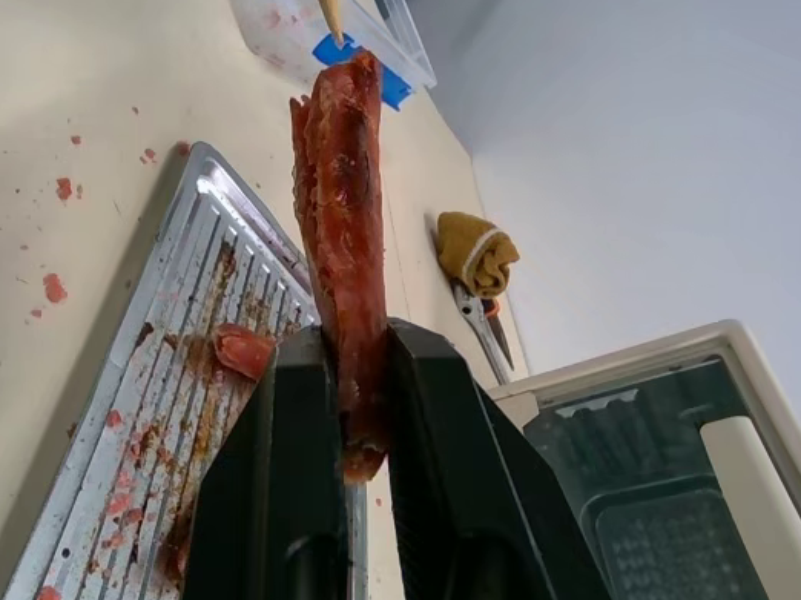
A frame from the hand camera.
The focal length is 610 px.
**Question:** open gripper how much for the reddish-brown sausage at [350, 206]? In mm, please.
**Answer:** That'd be about 11 mm.

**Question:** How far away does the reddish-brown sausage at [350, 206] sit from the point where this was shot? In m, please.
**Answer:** That's 0.091 m.

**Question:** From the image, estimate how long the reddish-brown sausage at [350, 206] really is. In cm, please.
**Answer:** It measures roughly 7.0 cm.

